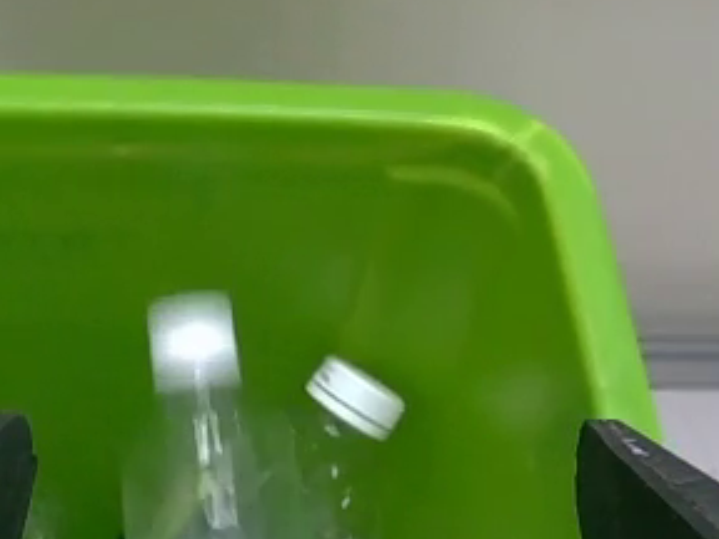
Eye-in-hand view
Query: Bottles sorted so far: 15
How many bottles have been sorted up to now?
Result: 15 bottles
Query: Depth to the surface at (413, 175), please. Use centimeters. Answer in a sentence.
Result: Its depth is about 33.7 centimeters.
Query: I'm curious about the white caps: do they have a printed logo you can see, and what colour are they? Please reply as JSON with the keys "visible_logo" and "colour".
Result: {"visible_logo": false, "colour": "white"}
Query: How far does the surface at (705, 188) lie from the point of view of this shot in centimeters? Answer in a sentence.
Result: I'd say 59.3 centimeters.
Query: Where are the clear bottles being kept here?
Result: They are inside a bright green open-topped container.
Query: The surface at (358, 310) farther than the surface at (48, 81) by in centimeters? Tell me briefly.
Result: Around 7.9 centimeters, I think.
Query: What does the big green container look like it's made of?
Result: It seems to be made of smooth, shiny plastic.
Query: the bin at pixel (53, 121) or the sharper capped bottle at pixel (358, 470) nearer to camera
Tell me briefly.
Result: The bin, by the look of it.
